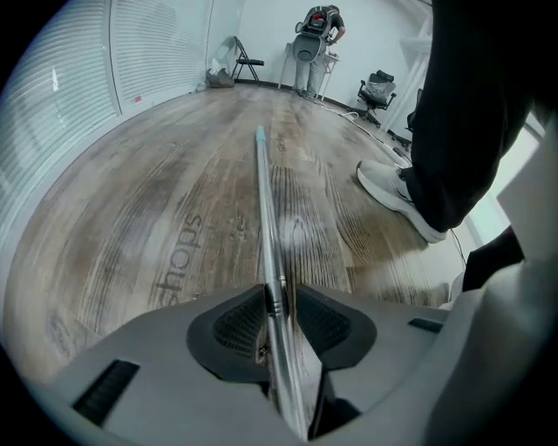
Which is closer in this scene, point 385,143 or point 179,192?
point 179,192

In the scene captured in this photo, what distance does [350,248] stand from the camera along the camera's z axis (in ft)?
0.470

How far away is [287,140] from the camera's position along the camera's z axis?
0.275 meters

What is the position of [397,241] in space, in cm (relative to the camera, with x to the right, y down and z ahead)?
(18.6, 3.0, 16.8)

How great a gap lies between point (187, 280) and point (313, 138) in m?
0.408

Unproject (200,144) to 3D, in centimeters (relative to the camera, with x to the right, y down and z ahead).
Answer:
(-15.2, -15.2, 20.8)

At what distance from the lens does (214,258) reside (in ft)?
0.355

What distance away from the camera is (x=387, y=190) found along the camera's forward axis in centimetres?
19.6

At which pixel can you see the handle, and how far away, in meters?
[267,209], 0.149 meters

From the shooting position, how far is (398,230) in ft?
0.605

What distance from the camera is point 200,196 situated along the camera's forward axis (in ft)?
0.463

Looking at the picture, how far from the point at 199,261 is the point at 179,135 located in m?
0.304

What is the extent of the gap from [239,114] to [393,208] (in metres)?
0.500

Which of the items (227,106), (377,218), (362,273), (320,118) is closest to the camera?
(362,273)

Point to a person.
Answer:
[313,77]

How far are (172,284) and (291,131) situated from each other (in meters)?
0.407

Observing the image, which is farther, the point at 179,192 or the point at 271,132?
the point at 271,132

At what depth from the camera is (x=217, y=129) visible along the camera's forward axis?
0.842ft

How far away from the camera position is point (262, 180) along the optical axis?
17.0 centimetres
